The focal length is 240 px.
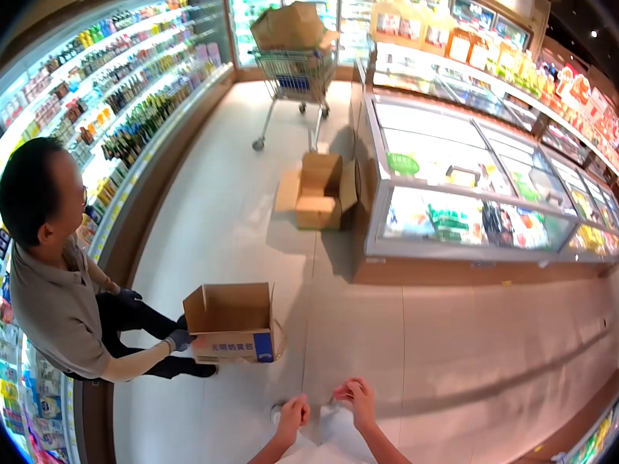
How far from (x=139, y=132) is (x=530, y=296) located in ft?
12.496

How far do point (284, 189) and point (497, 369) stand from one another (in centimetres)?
222.6

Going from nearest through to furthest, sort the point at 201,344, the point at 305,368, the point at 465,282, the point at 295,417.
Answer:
the point at 295,417 < the point at 201,344 < the point at 305,368 < the point at 465,282

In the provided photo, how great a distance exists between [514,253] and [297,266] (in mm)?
1423

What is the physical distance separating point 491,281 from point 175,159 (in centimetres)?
293.1

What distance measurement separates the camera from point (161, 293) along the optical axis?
64.43 inches

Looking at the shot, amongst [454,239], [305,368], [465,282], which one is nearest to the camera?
[454,239]

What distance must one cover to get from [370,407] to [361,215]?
1.157 m

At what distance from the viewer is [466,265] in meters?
1.183

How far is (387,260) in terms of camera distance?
3.719 ft

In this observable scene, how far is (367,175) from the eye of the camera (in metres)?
1.488

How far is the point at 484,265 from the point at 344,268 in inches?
36.19

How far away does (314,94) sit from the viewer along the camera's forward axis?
1.709 m

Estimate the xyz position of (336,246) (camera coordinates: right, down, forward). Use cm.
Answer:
(17.6, 9.1, 152.5)

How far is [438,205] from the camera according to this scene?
3.348ft

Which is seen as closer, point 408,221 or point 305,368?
point 408,221

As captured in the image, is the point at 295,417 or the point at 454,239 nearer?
the point at 295,417

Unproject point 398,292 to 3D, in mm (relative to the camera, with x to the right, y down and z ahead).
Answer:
(565, 383, 1394)

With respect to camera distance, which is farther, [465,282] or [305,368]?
[465,282]

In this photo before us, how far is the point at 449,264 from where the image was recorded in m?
1.171

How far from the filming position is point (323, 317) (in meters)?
1.358

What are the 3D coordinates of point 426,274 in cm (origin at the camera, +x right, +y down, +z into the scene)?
(66.8, 24.3, 122.4)

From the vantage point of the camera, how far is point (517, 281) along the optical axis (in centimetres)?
130.9
